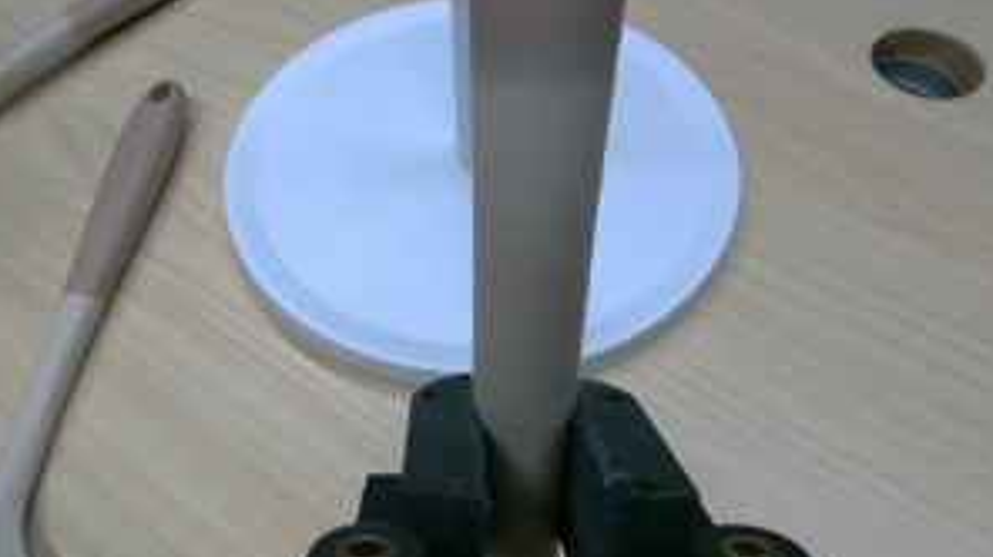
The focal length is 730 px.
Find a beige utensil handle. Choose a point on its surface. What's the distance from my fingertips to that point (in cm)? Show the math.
Where the fingertips would meet: pixel (512, 434), depth ≈ 11.2 cm
Beige utensil handle: pixel (145, 149), depth ≈ 30.1 cm
Forward = object depth − fingertip depth = 30.1 − 11.2 = 18.9 cm
Right of the fingertips ≈ -13.7 cm
Down from the fingertips ≈ -10.7 cm
Total distance = √(forward² + right² + down²) = √(18.9² + (-13.7)² + (-10.7)²) = 25.7 cm
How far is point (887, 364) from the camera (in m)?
0.259
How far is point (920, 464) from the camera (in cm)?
24.1
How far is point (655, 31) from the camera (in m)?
0.349
